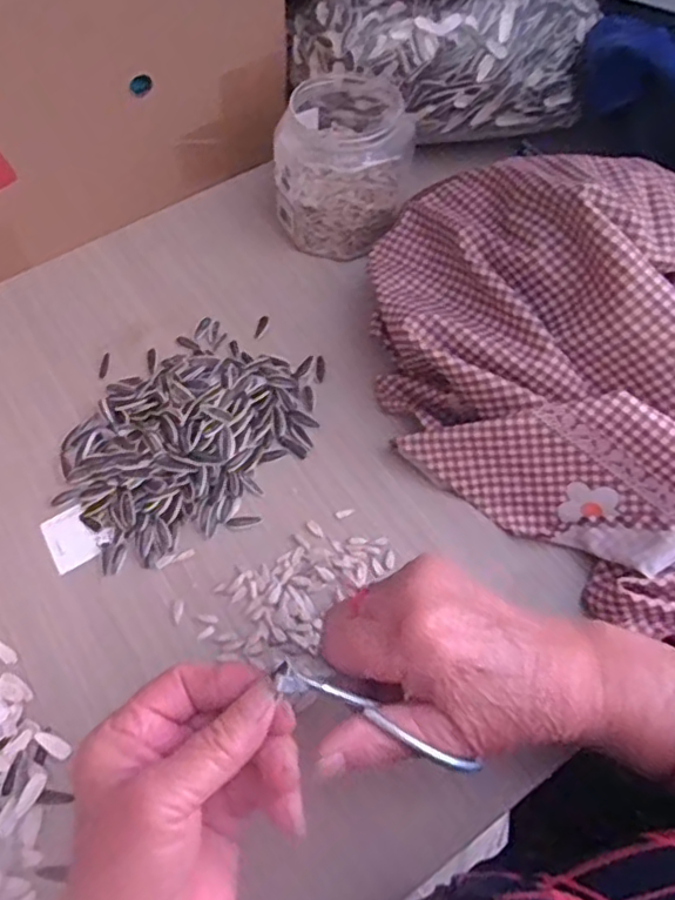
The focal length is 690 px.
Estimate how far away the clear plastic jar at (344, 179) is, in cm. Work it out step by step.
Endpoints: (344, 74), (344, 261)
Actual span ≈ 15.3 cm
Span in the image = 261 - 74 = 187 px
Depth = focal length * actual span / span in the image = 690 * 15.3 / 187 = 56.5 cm
